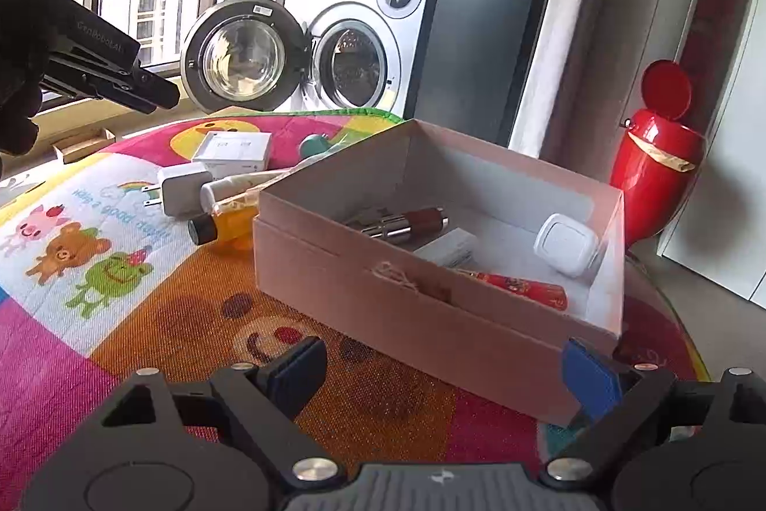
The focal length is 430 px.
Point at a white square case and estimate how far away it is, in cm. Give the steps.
Position in the image: (568, 244)
Endpoints: (538, 231), (595, 261)
Size in pixels = √((595 − 538)² + (261 − 231)²) = 64 px
Physical size ≈ 4.9 cm
Distance = focal length × physical size ÷ size in pixels = 430 × 4.9 ÷ 64 = 32.9 cm
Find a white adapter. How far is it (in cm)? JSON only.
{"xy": [452, 249], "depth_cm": 29.6}
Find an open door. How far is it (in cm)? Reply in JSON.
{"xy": [299, 58], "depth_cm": 149.6}
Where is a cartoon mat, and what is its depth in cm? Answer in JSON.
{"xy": [148, 313], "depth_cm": 20.5}
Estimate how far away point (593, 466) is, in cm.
5.7
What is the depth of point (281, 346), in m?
0.214
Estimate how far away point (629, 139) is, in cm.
111.6
